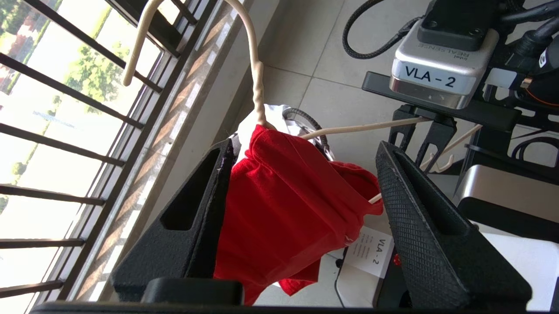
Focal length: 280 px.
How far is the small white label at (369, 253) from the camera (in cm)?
69.7
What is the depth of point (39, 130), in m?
0.689
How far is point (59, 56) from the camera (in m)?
0.692
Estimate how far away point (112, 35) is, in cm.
82.1
